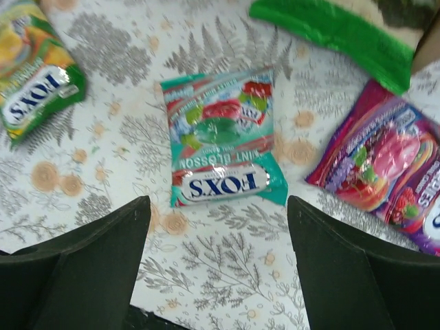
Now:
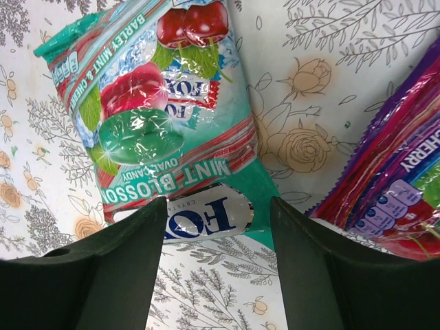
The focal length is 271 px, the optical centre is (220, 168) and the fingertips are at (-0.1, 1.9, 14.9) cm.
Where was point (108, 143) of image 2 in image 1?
[200, 131]
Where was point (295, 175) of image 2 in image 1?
[296, 166]
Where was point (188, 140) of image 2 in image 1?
[242, 138]
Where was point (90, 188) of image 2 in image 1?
[156, 177]
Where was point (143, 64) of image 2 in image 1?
[232, 98]
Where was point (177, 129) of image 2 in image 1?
[238, 131]
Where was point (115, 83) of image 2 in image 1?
[214, 104]
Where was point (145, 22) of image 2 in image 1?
[236, 82]
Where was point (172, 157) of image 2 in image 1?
[232, 145]
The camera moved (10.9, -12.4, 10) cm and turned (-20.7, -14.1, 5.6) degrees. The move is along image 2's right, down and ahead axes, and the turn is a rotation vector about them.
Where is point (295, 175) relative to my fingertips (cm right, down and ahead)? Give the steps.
Match in image 1: (296, 166)
Lens distortion: small
With the camera's turn undone = (296, 166) rotated by (20.7, 14.1, -5.6) degrees = (380, 43)
Disparity in y = 43 − 175 = -132 px
Pixels from centre = 43 − 168 = -125 px
Depth = (focal length × move down − pixels from centre × move ahead) ÷ disparity = (271 × (-12.4) − (-125) × 10) ÷ (-132) = (-3360.4 − (-1250)) ÷ (-132) = -2110.4 ÷ (-132) = 16.0 cm
Right of the camera = (x − centre x) × depth ÷ focal length = (295 − 220) × 16.0 ÷ 271 = 4.4 cm
Down from the camera = (y − centre y) × depth ÷ focal length = (175 − 168) × 16.0 ÷ 271 = 0.4 cm
From the fingertips = (right, down, depth) − fingertips = (4.4, 0.4, 16.0) − (-0.1, 1.9, 14.9) = (4.5, -1.5, 1.1) cm
Would closing now pinch that exact spot? no
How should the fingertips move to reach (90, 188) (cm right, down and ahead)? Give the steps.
Match in image 1: (156, 177)
Lens distortion: small
With the camera's turn undone = (156, 177) rotated by (20.7, 14.1, -5.6) degrees = (219, 80)
Disparity in x = 219 − 90 = 129 px
Pixels from centre = 219 − 220 = -1 px
Depth = (focal length × move right − pixels from centre × move ahead) ÷ disparity = (271 × 10.9 − (-1) × 10) ÷ 129 = (2953.9 − (-10)) ÷ 129 = 2963.9 ÷ 129 = 23.0 cm
Right of the camera = (x − centre x) × depth ÷ focal length = (90 − 220) × 23.0 ÷ 271 = -11.0 cm
Down from the camera = (y − centre y) × depth ÷ focal length = (188 − 168) × 23.0 ÷ 271 = 1.7 cm
From the fingertips = (right, down, depth) − fingertips = (-11.0, 1.7, 23.0) − (-0.1, 1.9, 14.9) = (-10.9, -0.2, 8.1) cm
Would closing now pinch that exact spot? no
